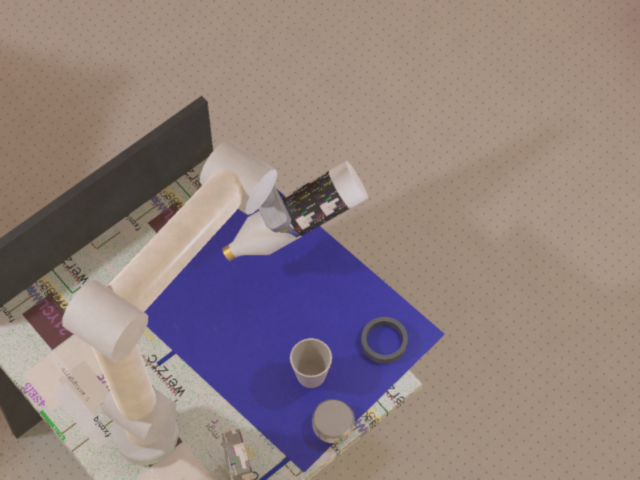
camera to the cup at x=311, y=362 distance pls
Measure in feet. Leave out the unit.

11.7

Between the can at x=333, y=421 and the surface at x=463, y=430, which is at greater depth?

surface at x=463, y=430

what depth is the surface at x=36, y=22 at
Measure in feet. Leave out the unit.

15.5

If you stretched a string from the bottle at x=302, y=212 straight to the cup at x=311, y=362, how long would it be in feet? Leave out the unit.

1.1

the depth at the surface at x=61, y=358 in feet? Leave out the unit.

11.8

